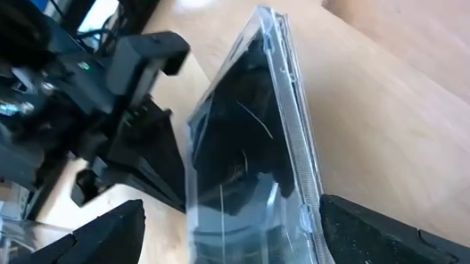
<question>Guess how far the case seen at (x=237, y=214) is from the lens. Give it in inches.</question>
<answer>6.9</answer>
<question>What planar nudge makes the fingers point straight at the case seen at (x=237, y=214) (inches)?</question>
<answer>right 0.4, then down 1.5</answer>
